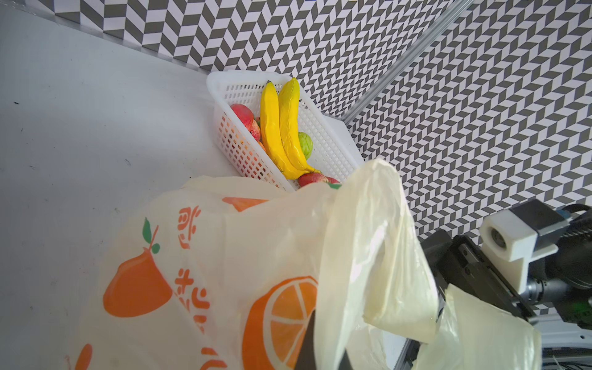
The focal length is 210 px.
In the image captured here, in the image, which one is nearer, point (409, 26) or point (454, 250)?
point (454, 250)

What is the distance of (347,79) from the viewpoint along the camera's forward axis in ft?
2.359

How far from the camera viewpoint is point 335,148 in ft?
1.687

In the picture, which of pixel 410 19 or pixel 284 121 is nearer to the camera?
pixel 284 121

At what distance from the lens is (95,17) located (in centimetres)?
33.3

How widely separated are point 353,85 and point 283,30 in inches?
13.96

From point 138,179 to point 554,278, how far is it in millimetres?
509

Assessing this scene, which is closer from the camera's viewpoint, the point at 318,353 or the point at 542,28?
the point at 318,353

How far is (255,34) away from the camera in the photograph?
461mm

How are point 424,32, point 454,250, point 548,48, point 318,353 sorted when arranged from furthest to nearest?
point 424,32 → point 548,48 → point 454,250 → point 318,353

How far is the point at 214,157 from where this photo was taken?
1.242 ft

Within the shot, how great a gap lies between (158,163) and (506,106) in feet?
2.913

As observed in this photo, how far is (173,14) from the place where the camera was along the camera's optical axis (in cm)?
37.2

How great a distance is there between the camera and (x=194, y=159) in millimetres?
349

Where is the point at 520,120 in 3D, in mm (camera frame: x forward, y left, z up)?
(608, -592, 230)

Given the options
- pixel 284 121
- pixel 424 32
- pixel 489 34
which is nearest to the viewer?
pixel 284 121

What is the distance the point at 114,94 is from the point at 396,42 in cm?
75.4

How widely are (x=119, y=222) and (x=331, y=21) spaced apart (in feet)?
1.928

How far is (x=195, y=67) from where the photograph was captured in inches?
18.06

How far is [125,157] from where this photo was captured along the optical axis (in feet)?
0.920

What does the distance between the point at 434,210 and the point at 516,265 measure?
644 millimetres

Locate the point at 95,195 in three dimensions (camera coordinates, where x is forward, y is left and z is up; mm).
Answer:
(242, 262, 8)

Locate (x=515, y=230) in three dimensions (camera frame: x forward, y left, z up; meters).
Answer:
(0.173, -0.164, -0.021)
